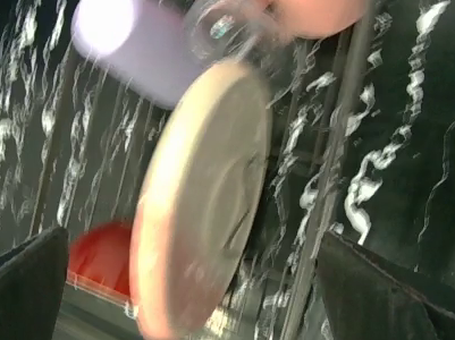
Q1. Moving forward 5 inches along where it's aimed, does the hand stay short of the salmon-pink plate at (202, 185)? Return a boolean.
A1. false

